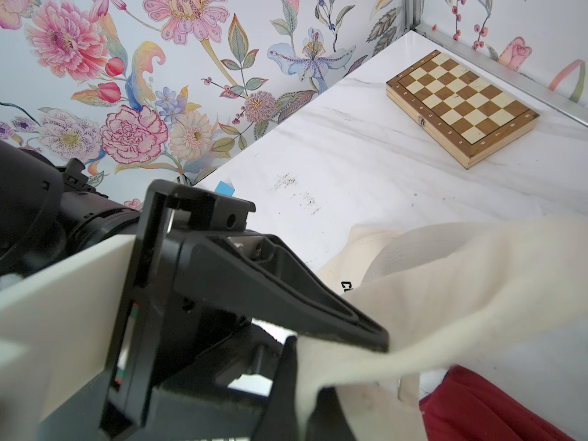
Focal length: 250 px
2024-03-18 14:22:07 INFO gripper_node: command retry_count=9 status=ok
Hey, which is nearer the camera, the chessboard at (460, 103) or pixel (265, 312)?
=> Closer: pixel (265, 312)
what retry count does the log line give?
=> 9
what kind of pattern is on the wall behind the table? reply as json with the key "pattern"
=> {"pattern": "floral"}
I'd like the distance from the camera to pixel (107, 244). Report lengths in centimetres.
=> 9.1 centimetres or so.
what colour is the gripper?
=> black
Does pixel (77, 35) appear closer to the camera than pixel (519, 192) in this picture?
=> No
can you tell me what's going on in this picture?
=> a black robotic gripper is holding a piece of cream fabric over a white marbled surface, with a chessboard near the back and flowery wallpaper behind.
how about pixel (159, 258), is it farther than 20 centimetres from the camera
=> No
